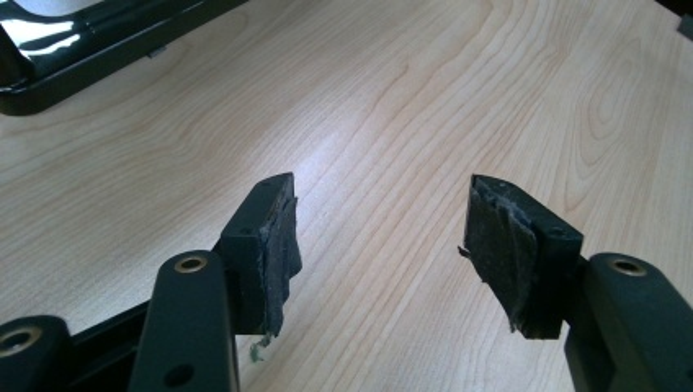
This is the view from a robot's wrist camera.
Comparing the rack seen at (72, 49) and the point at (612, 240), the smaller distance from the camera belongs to the rack seen at (72, 49).
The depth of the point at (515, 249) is 7.5 centimetres.
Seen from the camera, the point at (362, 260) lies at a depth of 15.8 centimetres.
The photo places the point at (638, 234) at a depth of 21.1 centimetres.
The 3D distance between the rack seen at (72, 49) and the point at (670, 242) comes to 33.8 centimetres.
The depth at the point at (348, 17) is 23.6 centimetres.
